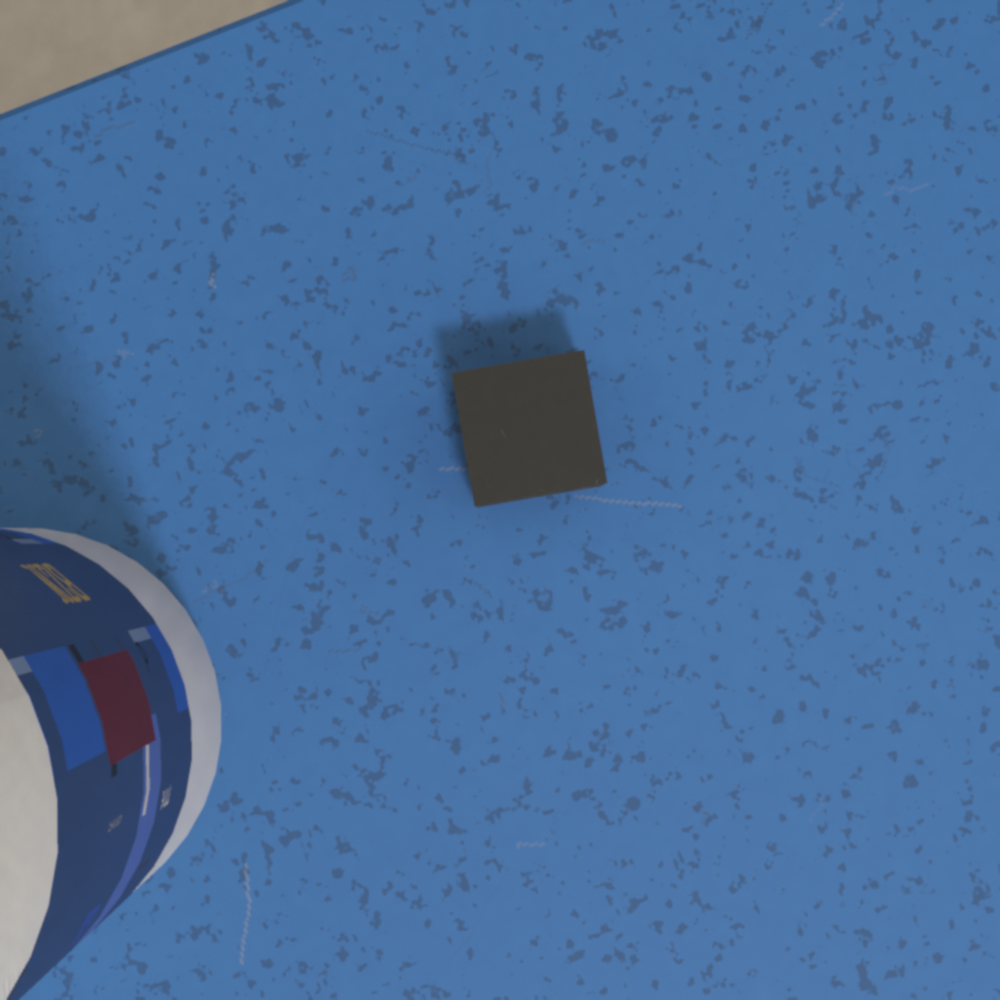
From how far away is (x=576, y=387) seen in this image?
40.3 centimetres

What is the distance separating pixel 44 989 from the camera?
429mm

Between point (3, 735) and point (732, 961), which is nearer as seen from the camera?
point (3, 735)

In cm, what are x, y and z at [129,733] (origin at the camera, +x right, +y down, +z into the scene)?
(-6.4, 4.0, 33.0)

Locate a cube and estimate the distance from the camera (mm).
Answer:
(529,428), 403 mm

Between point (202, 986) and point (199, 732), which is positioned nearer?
point (199, 732)

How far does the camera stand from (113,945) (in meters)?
0.429

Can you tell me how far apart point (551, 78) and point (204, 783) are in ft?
0.573

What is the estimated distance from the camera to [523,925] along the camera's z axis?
429 mm

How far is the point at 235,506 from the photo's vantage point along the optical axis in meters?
0.431

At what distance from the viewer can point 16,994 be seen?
0.285 m

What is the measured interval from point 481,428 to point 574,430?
0.020 metres

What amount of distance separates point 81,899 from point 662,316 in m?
0.195

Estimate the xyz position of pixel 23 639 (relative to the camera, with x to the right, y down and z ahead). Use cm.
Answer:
(-7.2, 2.1, 29.0)

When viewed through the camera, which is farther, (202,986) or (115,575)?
(202,986)

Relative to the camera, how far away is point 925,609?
43.0 cm

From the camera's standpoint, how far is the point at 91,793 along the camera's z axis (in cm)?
29.7

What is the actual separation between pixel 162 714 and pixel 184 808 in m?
0.041
